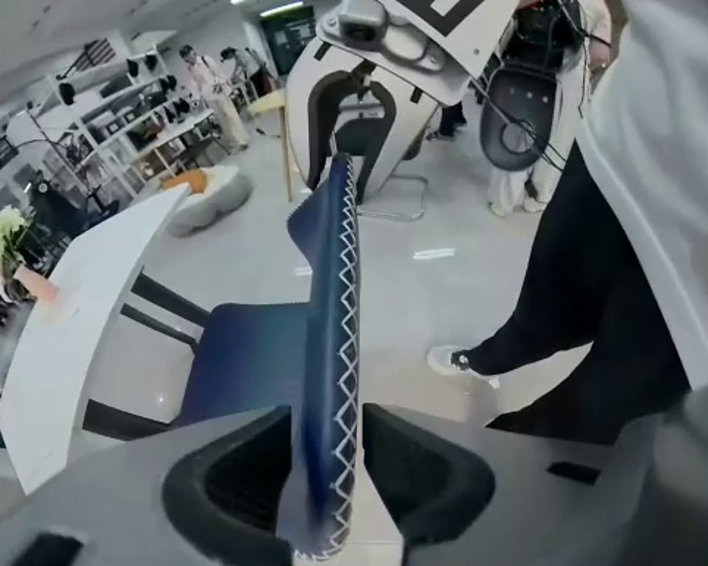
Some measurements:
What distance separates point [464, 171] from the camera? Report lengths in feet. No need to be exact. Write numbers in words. five feet
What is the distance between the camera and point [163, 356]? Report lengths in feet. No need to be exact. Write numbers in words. three feet
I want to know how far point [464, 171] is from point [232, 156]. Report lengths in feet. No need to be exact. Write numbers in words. nine feet
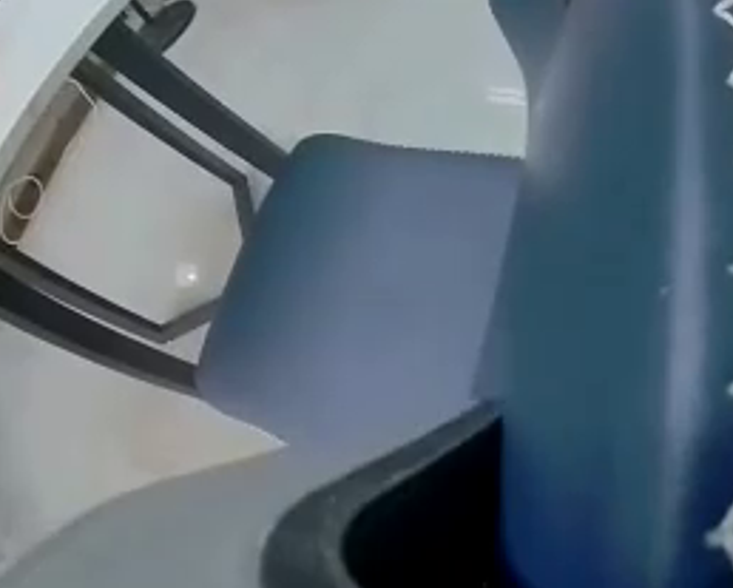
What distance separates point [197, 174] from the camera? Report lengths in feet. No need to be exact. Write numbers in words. five feet
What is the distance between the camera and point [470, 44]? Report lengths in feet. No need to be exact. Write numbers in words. four feet
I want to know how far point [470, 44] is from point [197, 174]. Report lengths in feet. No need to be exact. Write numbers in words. three feet
